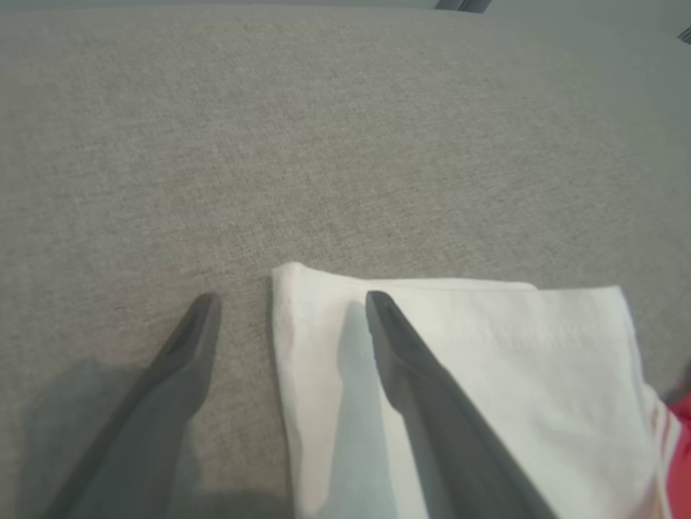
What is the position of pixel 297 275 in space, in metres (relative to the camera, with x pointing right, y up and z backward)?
(-0.015, -0.005, -0.114)

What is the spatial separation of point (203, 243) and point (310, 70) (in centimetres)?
10.6

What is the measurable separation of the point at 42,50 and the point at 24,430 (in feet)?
0.423

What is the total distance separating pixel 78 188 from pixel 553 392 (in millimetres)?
170

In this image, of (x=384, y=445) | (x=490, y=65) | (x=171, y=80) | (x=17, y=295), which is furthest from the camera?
(x=490, y=65)

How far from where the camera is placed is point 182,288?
100 mm

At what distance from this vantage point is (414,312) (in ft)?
0.427

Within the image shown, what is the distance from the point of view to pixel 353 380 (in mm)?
111

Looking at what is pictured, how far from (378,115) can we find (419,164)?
31mm

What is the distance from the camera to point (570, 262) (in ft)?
0.608

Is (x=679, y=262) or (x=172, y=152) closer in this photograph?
(x=172, y=152)

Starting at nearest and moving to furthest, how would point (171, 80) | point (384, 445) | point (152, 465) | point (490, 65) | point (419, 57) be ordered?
point (152, 465) < point (384, 445) < point (171, 80) < point (419, 57) < point (490, 65)

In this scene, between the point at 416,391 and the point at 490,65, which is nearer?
the point at 416,391

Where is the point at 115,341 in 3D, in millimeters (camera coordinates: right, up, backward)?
(-59, -21, -87)

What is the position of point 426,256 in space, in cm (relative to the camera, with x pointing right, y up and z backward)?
(3.1, 0.1, -14.6)

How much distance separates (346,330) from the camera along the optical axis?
116 millimetres

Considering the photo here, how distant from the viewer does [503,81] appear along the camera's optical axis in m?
0.245

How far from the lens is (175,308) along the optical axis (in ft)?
0.318

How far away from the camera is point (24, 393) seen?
74 millimetres

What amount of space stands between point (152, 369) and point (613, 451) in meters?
0.147

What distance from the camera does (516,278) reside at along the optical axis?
6.42 inches

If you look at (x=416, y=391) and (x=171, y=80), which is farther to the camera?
(x=171, y=80)

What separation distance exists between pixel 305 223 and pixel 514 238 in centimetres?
10.0
